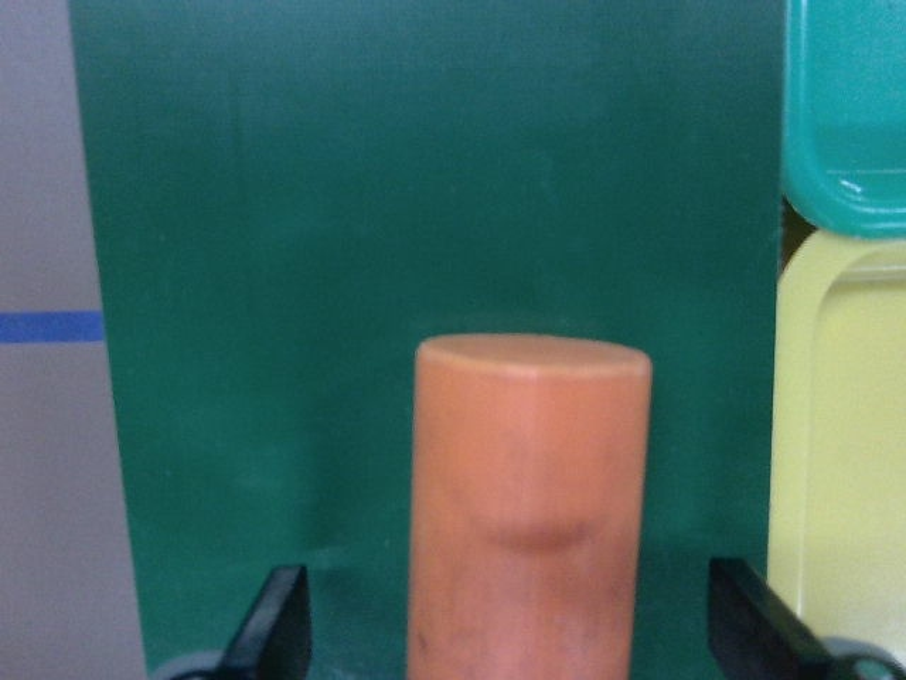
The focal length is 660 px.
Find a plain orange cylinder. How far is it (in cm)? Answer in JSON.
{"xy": [524, 495], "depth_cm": 12.6}
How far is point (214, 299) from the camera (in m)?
0.144
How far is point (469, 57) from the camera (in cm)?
13.9
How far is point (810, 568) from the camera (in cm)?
23.5
